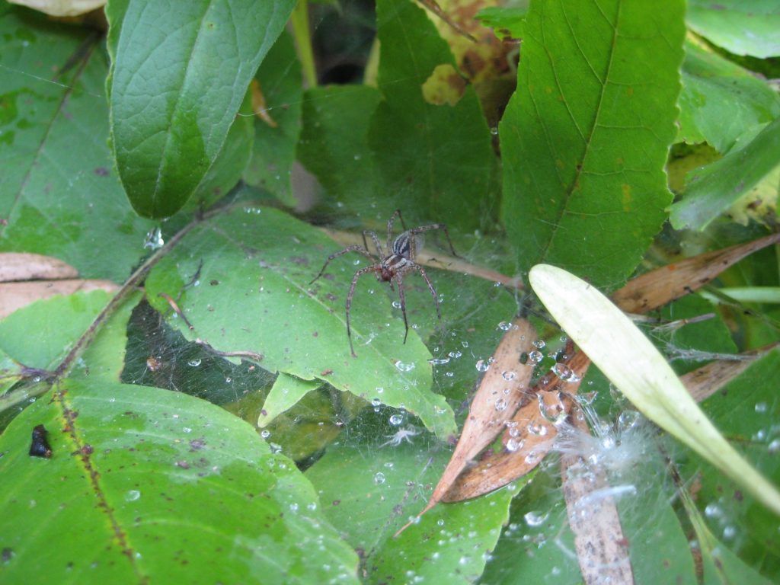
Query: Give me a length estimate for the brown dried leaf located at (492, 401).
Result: 3.1 centimeters
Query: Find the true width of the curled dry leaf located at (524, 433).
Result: 0.7 centimeters
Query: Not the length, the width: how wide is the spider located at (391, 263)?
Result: 2.0 centimeters
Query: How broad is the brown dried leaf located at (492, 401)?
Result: 0.6 centimeters
